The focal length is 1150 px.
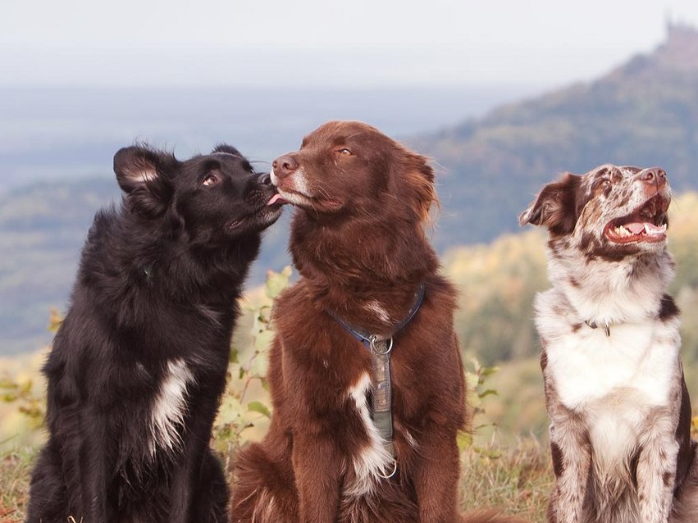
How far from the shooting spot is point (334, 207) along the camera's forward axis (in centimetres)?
477

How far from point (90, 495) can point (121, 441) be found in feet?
0.91

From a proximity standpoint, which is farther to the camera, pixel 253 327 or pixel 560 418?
pixel 253 327

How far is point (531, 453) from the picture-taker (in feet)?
24.4

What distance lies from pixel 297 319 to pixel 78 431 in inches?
45.0

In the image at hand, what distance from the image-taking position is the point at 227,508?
5.66 metres

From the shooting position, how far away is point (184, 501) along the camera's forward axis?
536 centimetres

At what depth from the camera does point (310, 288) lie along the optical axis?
4.96 m

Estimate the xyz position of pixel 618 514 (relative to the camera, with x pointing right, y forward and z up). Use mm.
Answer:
(1152, 4948, -1082)

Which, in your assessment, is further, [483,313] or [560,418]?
[483,313]

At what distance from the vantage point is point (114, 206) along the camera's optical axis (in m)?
5.47

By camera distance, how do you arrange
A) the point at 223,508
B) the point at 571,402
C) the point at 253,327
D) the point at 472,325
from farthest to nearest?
1. the point at 472,325
2. the point at 253,327
3. the point at 223,508
4. the point at 571,402

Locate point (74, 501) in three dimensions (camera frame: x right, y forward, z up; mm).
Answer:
(-1244, 5312, -1086)

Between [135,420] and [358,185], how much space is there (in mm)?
1476

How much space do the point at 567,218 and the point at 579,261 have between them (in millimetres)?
204

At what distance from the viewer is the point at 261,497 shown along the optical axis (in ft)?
17.3

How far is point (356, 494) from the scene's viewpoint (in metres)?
4.99

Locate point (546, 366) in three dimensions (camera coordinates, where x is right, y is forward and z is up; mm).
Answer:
(837, 4879, -442)

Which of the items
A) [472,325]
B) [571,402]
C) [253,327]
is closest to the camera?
[571,402]

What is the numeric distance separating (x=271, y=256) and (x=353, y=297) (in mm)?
1488

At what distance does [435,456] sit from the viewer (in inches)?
191

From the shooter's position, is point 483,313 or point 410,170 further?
point 483,313

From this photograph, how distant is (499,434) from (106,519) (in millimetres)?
3300
